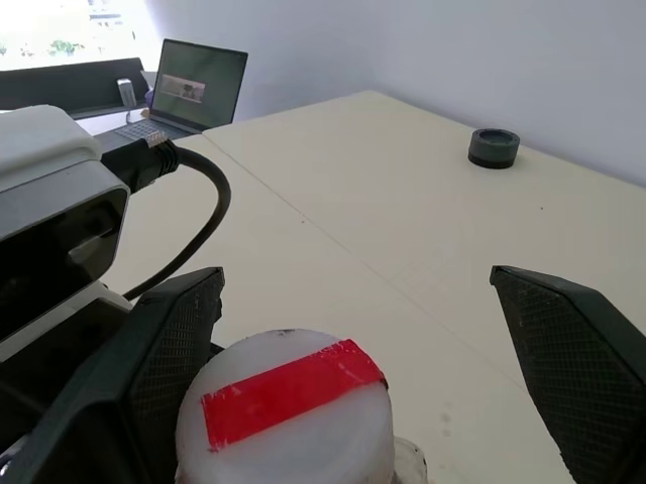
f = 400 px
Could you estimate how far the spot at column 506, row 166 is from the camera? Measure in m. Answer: About 0.569 m.
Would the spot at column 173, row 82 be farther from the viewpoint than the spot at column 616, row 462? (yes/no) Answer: Yes.
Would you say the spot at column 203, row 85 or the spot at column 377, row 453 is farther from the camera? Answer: The spot at column 203, row 85.
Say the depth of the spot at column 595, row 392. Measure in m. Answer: About 0.065 m.
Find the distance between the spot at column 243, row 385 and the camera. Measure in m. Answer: About 0.073 m.
